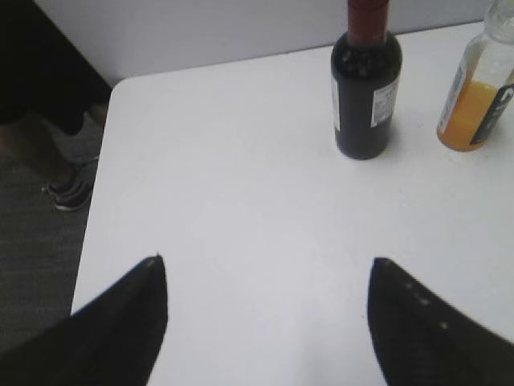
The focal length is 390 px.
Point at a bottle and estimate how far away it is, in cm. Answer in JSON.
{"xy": [366, 54], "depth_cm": 32.7}
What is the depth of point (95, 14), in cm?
51.4
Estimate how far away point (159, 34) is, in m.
0.542
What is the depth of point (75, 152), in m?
1.680
